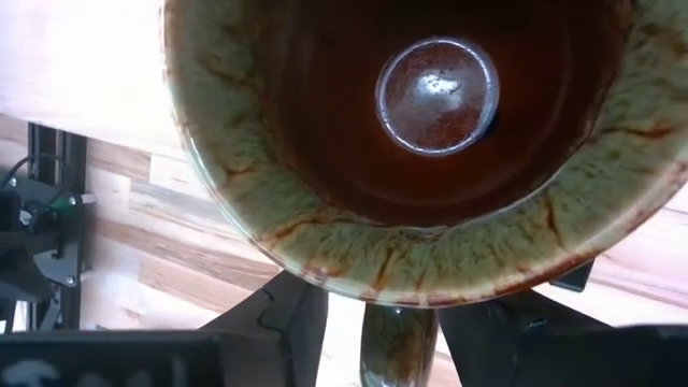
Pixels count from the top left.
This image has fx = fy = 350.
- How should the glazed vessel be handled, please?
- Please grip it gently but securely and keep it steady, as a glazed vessel could chip or break if dropped.
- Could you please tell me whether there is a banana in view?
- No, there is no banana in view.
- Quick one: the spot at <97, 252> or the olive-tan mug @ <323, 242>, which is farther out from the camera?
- the spot at <97, 252>
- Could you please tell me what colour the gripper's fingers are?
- The gripper's fingers are black.
